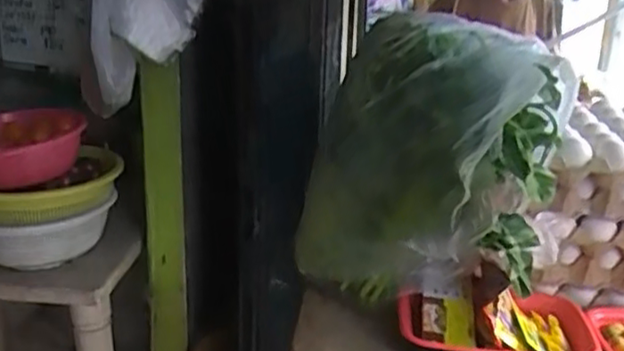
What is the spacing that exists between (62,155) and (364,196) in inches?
20.31

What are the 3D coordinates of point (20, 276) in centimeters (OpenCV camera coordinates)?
(-49.2, 17.1, 113.0)

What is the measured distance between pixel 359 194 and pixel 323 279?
0.440 ft

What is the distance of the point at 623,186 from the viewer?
830 mm

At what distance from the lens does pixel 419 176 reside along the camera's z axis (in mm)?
731

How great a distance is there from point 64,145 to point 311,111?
0.39 metres

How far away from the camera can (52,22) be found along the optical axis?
1.51 meters

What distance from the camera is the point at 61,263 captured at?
3.751 feet

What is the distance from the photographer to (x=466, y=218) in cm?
65.5

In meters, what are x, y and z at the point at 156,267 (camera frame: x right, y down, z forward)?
(-0.281, 0.166, 1.214)

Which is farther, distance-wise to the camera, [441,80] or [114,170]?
[114,170]

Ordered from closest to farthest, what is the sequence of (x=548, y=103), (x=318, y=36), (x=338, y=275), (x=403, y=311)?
1. (x=548, y=103)
2. (x=403, y=311)
3. (x=338, y=275)
4. (x=318, y=36)

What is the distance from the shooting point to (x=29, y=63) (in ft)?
5.12

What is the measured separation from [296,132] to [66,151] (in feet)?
1.22

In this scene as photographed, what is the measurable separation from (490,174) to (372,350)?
0.28 meters

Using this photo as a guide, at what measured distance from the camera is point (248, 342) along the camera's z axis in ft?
4.08

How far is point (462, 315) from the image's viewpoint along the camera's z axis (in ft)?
2.62

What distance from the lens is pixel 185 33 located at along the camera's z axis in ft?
3.38

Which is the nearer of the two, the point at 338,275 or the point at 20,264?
the point at 338,275

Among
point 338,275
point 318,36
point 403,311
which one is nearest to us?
point 403,311

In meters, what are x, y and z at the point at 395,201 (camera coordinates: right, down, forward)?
(0.095, 0.030, 0.780)

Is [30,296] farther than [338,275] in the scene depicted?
Yes

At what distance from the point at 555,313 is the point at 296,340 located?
314 mm
